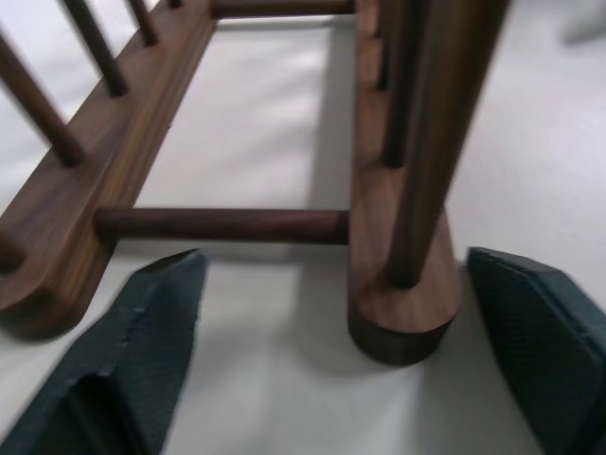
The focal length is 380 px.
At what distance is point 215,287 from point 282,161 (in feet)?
0.176

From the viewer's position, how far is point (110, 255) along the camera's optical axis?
0.113 m

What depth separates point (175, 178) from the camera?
0.135 meters

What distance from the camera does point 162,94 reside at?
0.147m

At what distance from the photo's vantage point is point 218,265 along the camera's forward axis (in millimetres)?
108

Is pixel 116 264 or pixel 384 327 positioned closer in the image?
pixel 384 327

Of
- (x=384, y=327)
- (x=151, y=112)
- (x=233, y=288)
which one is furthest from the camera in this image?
(x=151, y=112)

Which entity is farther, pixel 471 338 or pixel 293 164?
pixel 293 164

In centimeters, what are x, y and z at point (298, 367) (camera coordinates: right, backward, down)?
(-0.1, -8.9, 3.3)

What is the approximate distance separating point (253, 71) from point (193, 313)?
0.128 m

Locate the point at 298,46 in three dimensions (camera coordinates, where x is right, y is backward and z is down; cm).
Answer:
(-0.2, -18.6, -9.1)

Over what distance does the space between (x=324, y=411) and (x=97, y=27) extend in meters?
0.139

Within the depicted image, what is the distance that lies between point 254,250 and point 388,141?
0.159 feet

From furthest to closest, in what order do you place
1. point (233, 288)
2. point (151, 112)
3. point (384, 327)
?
point (151, 112) → point (233, 288) → point (384, 327)

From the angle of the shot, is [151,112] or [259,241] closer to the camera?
[259,241]

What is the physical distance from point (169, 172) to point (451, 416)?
0.117 metres

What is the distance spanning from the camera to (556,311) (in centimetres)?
6.5

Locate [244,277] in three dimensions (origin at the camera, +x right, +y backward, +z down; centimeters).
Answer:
(-1.6, -10.4, 1.4)

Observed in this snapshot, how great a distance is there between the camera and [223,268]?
0.107 metres

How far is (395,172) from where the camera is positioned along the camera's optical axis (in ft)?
0.327

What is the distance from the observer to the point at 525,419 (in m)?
0.078

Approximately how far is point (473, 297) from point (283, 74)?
0.129 metres

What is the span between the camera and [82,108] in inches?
5.34
